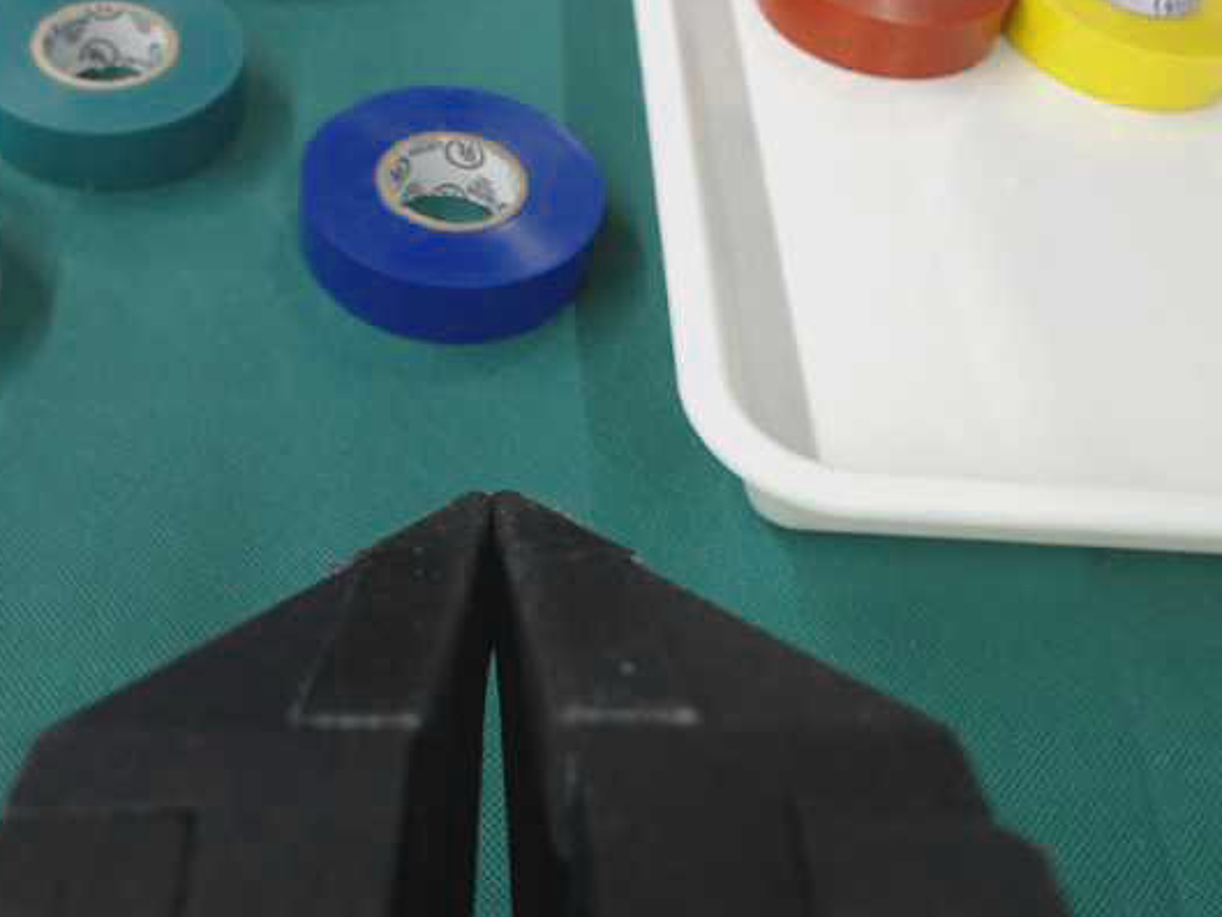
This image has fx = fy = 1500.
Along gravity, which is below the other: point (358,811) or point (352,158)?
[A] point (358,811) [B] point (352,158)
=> B
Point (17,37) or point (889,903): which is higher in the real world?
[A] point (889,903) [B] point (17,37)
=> A
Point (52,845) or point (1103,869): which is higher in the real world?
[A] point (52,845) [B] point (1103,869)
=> A
